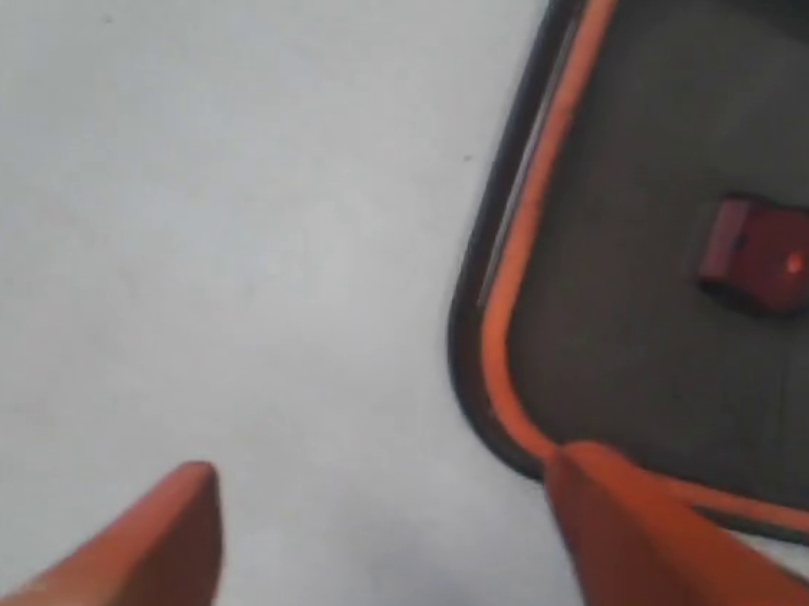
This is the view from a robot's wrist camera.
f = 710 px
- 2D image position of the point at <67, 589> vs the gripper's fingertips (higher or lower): Lower.
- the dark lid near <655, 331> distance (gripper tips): 4.5 in.
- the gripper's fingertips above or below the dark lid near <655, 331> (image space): Below.
